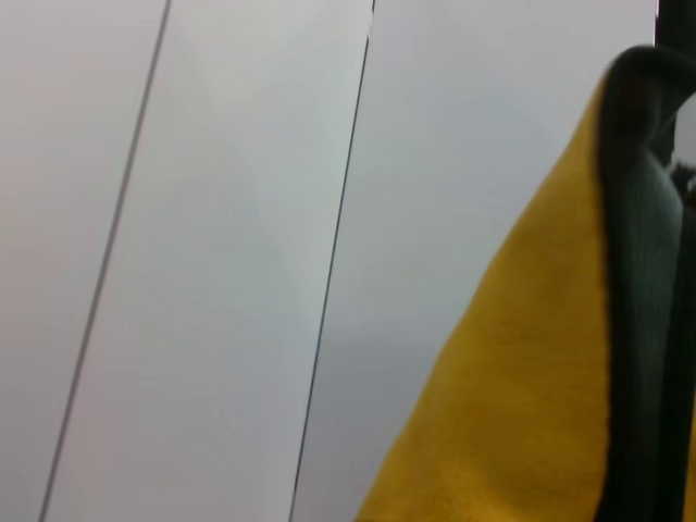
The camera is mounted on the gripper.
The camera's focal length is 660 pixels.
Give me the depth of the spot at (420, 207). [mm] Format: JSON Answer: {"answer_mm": 821}
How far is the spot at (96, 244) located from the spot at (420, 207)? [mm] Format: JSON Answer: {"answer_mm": 421}
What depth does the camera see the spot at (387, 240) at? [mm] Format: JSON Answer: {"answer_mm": 824}
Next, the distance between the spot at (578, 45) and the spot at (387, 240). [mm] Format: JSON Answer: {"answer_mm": 327}
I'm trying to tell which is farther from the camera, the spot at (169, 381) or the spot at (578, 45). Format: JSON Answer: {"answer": "spot at (578, 45)"}
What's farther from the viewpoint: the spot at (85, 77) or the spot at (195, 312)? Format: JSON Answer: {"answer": "spot at (195, 312)"}
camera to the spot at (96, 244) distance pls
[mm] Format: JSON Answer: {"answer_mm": 521}
